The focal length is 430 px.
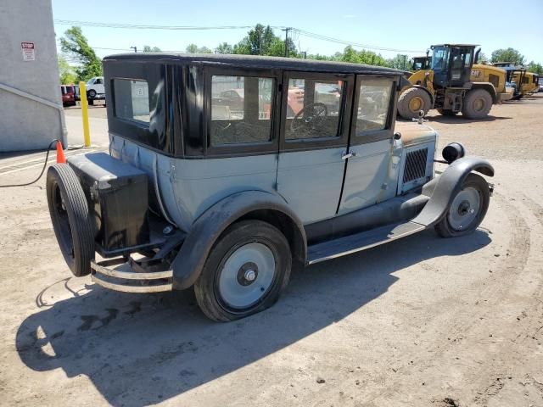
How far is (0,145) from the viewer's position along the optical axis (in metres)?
9.84

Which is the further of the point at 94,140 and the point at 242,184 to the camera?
the point at 94,140

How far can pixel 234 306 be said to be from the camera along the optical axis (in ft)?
11.6

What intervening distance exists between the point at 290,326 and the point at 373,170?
191 cm

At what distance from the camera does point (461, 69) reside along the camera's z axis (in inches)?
690

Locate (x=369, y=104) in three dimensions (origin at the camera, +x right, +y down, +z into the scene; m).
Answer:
(0.96, -0.97, 4.21)

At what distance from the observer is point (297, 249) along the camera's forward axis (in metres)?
3.76

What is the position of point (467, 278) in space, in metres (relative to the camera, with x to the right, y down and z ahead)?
(1.98, 0.76, 4.32)

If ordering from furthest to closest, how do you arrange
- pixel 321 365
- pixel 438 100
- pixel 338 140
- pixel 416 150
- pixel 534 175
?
pixel 438 100 > pixel 534 175 > pixel 416 150 > pixel 338 140 > pixel 321 365

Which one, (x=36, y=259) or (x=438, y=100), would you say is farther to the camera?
(x=438, y=100)

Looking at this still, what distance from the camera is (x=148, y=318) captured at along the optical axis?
11.7 feet

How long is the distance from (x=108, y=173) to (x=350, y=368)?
7.48ft

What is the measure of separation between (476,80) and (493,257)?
1878cm

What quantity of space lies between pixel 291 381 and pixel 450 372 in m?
1.10

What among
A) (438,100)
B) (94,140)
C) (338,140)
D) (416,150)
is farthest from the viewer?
(438,100)

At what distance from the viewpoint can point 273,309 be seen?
3.71m

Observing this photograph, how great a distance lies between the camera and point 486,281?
13.9ft

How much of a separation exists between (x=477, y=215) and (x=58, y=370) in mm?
4885

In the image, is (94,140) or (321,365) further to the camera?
(94,140)

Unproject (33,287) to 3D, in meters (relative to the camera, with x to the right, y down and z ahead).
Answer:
(-2.19, 0.78, 3.96)

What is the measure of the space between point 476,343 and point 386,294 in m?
0.91

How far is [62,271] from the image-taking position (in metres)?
4.29

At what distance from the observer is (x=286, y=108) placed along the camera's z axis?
11.6 feet
